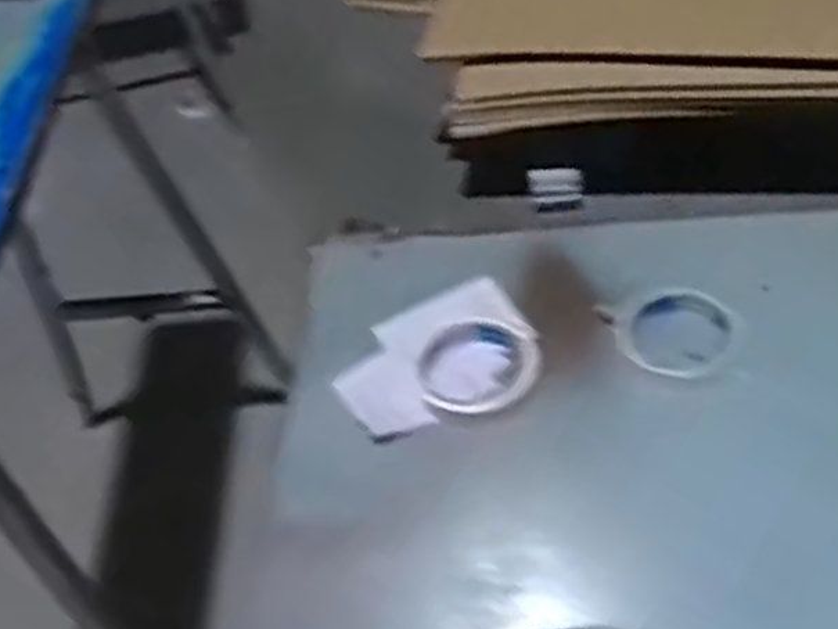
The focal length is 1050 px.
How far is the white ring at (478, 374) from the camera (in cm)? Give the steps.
Edges: (416, 367), (540, 367)
Real size ≈ 9.4 cm
Size in the image = 540 − 416 = 124 px
Depth = focal length × real size ÷ size in the image = 1050 × 9.4 ÷ 124 = 79.6 cm
